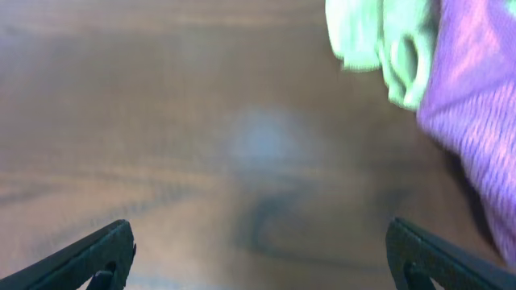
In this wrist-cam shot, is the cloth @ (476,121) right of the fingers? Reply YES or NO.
YES
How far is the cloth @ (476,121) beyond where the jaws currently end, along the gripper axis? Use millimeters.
90 millimeters forward.
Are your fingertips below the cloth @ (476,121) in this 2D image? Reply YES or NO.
YES.
